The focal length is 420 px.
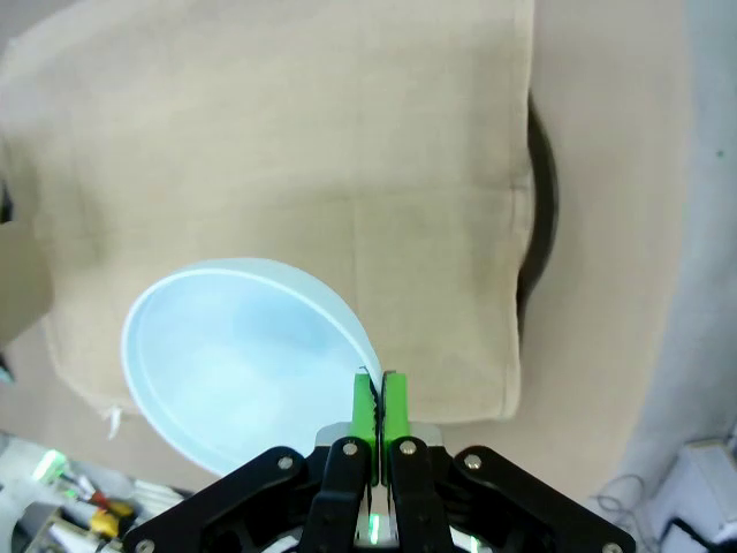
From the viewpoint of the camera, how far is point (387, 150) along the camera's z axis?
0.23 m

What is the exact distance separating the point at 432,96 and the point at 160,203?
0.19 metres

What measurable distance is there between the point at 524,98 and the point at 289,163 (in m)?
0.14

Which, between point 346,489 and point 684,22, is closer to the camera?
point 346,489

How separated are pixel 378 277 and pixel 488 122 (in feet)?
0.38

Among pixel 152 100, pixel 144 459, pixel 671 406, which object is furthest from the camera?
pixel 671 406

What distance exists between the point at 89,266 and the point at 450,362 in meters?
0.29

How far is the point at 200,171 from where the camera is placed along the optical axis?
0.25 m

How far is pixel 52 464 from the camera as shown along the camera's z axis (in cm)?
63.0

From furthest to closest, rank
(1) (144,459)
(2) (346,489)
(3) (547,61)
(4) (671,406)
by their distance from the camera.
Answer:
(4) (671,406) > (1) (144,459) > (3) (547,61) > (2) (346,489)

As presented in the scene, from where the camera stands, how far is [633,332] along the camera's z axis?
26.4 centimetres

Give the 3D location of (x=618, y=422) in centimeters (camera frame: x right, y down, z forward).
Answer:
(21.1, 11.7, 29.9)

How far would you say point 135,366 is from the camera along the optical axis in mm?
165

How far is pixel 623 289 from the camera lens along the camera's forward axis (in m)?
0.25

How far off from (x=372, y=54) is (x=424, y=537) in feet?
0.75

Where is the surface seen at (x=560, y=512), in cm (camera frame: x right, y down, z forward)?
(4.3, 5.2, 7.9)

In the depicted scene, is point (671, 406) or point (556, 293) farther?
point (671, 406)

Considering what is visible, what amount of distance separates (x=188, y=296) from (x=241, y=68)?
147mm

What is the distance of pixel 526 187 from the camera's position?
224 millimetres

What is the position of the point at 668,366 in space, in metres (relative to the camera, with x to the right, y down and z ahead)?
(1.115, 0.309, 1.269)

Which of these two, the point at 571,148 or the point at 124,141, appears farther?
the point at 124,141

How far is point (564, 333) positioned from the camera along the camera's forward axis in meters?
0.27

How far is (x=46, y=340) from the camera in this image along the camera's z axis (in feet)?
1.12
